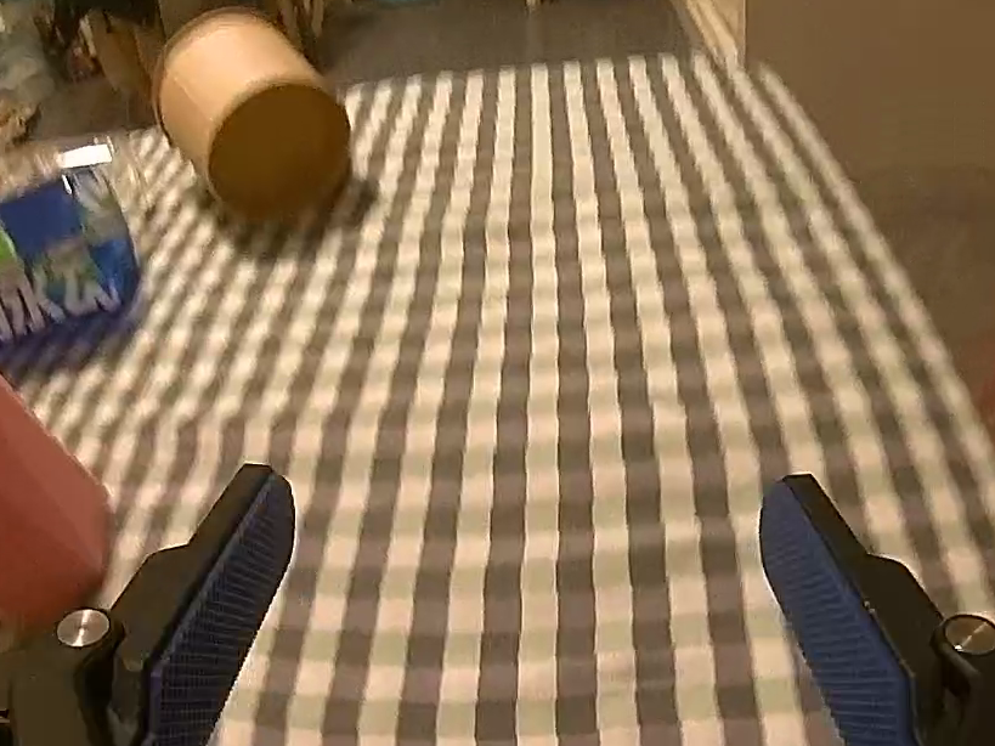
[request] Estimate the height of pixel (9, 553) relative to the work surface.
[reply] It's 0.027 metres up.
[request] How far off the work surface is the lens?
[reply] It's 0.171 metres up.
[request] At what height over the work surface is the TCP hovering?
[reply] The tips are 0.063 metres up.
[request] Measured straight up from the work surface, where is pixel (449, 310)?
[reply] Its height is 0.000 metres.
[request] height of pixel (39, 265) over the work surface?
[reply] It's 0.043 metres up.
